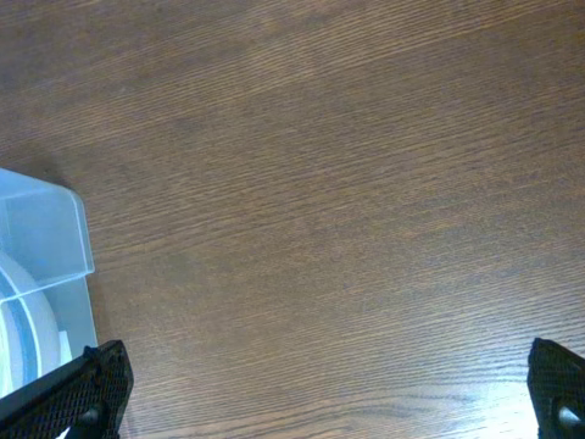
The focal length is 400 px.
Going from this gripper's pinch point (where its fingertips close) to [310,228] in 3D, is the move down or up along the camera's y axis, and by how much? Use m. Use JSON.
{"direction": "up", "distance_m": 0.027}

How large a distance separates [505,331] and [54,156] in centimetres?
38.9

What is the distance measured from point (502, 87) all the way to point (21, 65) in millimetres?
398

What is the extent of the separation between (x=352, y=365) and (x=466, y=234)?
0.133 meters

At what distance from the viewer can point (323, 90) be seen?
12.30 inches

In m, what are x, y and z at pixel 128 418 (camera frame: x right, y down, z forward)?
(-0.132, 0.161, 0.328)

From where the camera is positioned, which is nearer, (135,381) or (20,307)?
(20,307)

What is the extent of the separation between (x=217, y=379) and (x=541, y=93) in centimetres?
33.7

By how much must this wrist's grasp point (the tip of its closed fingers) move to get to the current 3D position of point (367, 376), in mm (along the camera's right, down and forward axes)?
(52, 86, 207)

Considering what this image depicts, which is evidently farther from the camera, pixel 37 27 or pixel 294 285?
pixel 37 27

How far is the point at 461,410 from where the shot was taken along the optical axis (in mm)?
290

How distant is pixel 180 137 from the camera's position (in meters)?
0.328

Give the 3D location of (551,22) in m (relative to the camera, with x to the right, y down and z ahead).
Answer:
(0.200, -0.152, 0.288)

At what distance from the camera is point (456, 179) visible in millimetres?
296

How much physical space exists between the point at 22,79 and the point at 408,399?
0.412 meters

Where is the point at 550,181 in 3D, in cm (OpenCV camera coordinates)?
(19.6, -2.9, 28.5)

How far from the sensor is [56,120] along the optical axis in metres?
0.344

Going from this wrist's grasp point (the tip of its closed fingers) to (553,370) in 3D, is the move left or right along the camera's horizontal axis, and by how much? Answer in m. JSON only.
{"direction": "right", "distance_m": 0.047}

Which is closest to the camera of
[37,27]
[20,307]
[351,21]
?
[20,307]

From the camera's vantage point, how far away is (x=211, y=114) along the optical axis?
32.5 cm

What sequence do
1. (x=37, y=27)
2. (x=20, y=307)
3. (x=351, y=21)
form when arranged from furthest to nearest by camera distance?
(x=37, y=27)
(x=351, y=21)
(x=20, y=307)

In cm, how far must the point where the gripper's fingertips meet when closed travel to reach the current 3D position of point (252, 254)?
22.6

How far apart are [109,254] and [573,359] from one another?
0.331 metres

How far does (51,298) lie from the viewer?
33.0 cm

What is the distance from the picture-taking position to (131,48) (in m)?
0.337

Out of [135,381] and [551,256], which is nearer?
[551,256]

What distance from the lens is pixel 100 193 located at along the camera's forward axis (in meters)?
0.337
